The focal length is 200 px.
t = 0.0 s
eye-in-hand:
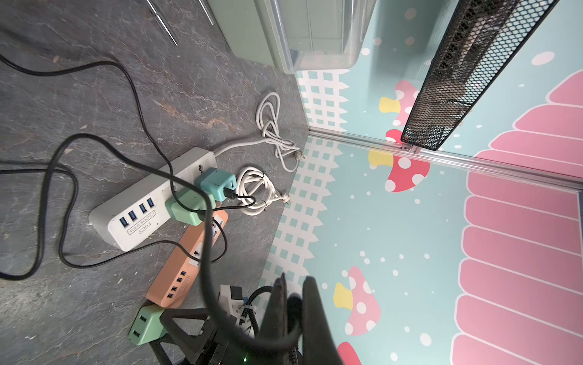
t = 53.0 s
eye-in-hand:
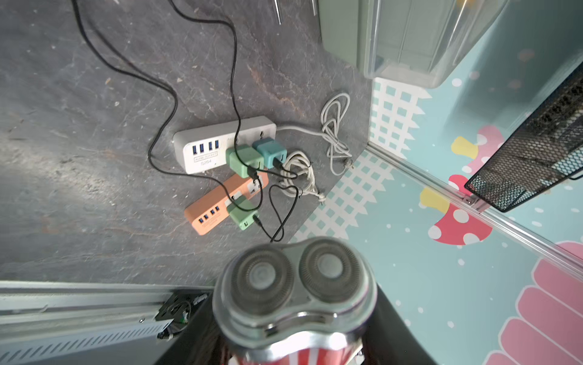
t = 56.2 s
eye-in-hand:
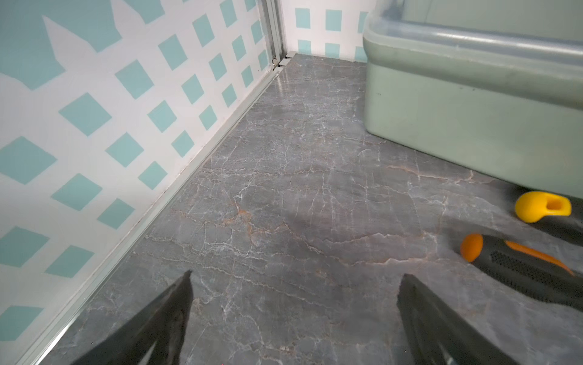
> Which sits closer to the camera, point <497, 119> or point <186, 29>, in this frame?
point <497, 119>
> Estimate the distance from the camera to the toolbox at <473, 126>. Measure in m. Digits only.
0.169
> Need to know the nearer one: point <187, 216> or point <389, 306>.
point <389, 306>
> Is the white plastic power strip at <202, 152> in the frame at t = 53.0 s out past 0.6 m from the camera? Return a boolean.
false
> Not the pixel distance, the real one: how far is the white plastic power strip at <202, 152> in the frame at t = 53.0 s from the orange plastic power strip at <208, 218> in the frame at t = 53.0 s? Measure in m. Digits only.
0.127
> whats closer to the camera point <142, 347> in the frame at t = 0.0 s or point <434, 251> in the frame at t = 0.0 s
point <142, 347> in the frame at t = 0.0 s
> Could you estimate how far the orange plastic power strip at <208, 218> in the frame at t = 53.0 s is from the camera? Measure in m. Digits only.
0.356
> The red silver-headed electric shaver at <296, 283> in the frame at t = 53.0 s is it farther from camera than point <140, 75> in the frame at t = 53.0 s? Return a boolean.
false
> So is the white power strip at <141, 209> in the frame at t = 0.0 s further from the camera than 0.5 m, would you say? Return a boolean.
false
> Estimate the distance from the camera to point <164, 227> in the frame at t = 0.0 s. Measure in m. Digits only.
0.304
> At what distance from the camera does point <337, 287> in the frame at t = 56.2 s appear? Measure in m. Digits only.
0.170
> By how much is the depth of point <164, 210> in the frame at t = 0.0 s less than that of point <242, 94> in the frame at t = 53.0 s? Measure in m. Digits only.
0.054
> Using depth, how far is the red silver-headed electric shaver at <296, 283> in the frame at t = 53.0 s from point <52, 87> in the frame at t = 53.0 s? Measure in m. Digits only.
0.263
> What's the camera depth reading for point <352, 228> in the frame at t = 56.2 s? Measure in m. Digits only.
0.194
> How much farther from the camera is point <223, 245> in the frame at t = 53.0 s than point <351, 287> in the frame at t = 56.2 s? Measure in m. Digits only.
0.318
